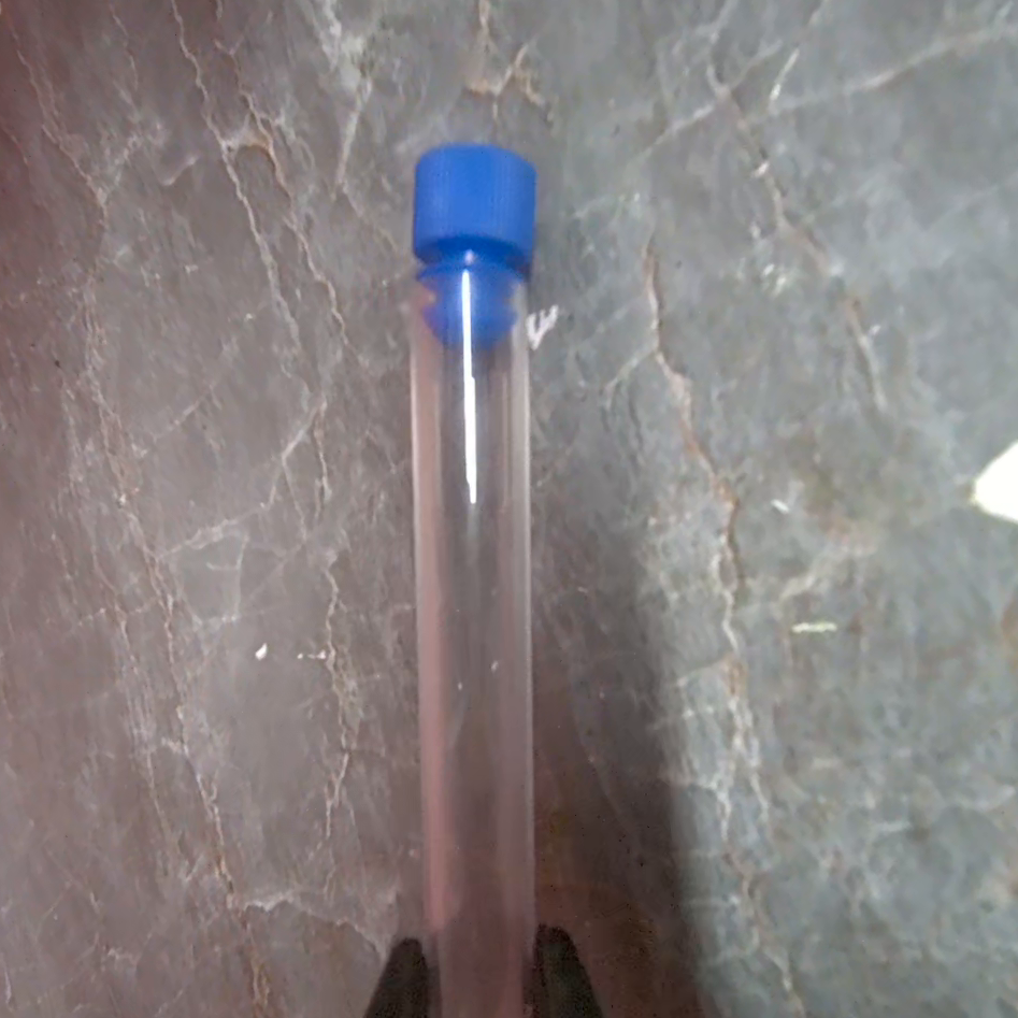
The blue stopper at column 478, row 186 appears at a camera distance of 8.7 centimeters.
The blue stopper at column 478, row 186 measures 1.5 centimeters across.
